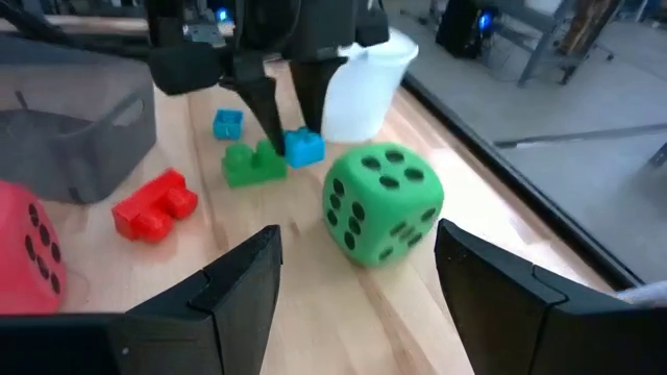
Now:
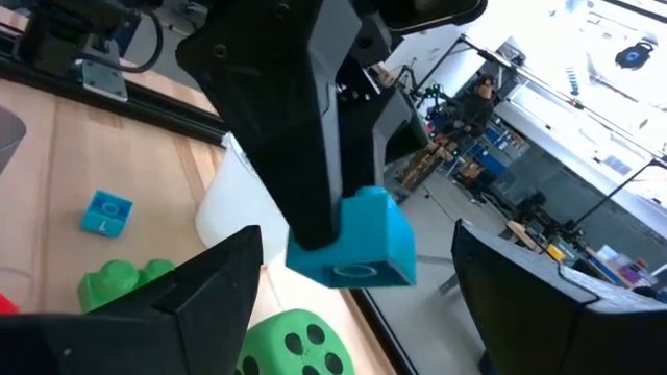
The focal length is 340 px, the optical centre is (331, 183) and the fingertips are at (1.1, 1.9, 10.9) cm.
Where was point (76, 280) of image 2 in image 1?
[219, 166]
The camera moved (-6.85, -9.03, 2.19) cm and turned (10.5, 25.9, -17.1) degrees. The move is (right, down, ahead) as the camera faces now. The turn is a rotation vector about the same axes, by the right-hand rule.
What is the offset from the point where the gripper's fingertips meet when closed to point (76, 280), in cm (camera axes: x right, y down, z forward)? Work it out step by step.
Match in image 1: (219, 166)
Lens distortion: small
With the camera's turn undone = (219, 166) rotated by (-10.5, -25.9, 17.1) degrees = (9, 163)
Shift in y = 163 − 280 = -117 px
Pixels from centre = 163 − 183 = -20 px
Depth = (focal length × move down − pixels from centre × move ahead) ÷ shift = (340 × (-9.03) − (-20) × 2.19) ÷ (-117) = (-3070.2 − (-43.8)) ÷ (-117) = -3026.4 ÷ (-117) = 25.9 cm
Right of the camera ≈ -19.7 cm
Down from the camera ≈ 7.5 cm
Offset = (right, down, depth) − fingertips = (-19.7, 7.5, 25.9) − (1.1, 1.9, 10.9) = (-20.8, 5.6, 15.0) cm
Would closing now pinch that exact spot? no
